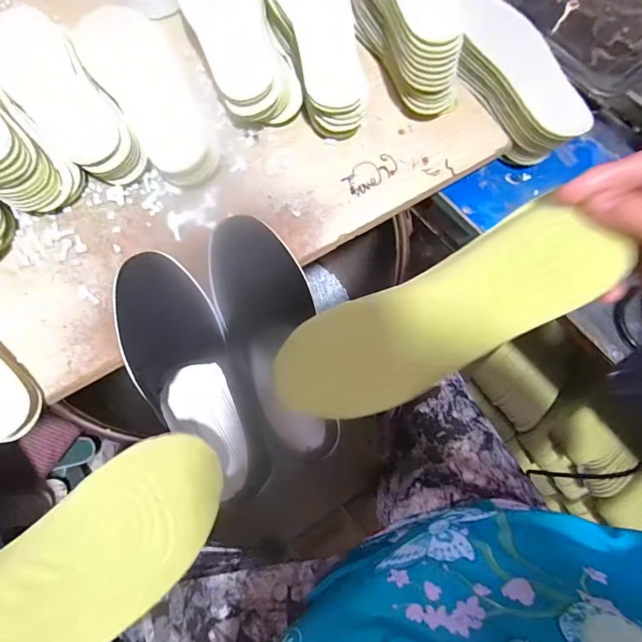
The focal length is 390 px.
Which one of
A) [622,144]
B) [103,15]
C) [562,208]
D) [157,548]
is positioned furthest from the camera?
[622,144]

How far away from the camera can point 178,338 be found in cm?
40.7

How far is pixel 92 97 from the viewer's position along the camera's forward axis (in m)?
0.458

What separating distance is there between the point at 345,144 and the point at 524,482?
45.7cm

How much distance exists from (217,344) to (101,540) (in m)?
0.218

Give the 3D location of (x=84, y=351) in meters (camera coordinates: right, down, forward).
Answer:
(-0.252, 0.035, 0.413)

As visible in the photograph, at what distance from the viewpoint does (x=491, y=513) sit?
0.260 metres

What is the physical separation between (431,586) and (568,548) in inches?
3.54

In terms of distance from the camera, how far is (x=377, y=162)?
0.512 meters

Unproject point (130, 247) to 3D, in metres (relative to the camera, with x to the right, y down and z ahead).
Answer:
(-0.217, -0.082, 0.452)

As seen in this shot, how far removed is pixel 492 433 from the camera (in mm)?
464

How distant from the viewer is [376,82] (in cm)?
55.2

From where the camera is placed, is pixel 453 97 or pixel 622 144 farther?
pixel 622 144

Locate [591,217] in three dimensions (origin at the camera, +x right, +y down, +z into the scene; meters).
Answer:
(0.139, -0.052, 0.206)

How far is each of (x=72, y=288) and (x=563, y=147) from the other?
0.696 metres

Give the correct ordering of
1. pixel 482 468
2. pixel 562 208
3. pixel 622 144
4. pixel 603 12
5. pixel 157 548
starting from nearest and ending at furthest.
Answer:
pixel 562 208 < pixel 157 548 < pixel 482 468 < pixel 622 144 < pixel 603 12

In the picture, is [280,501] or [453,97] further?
[280,501]

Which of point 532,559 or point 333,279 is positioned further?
point 333,279

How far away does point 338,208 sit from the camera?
0.489 meters

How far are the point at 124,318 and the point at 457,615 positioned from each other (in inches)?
14.73

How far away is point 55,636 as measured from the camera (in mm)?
183

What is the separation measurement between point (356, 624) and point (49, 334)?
15.80 inches

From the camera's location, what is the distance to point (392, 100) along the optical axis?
0.543 meters
